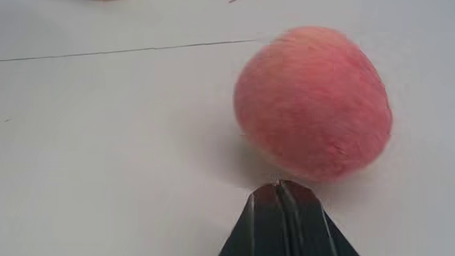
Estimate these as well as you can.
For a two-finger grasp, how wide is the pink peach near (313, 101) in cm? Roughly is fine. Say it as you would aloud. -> Six centimetres.
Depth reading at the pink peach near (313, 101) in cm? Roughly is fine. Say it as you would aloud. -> Eleven centimetres.
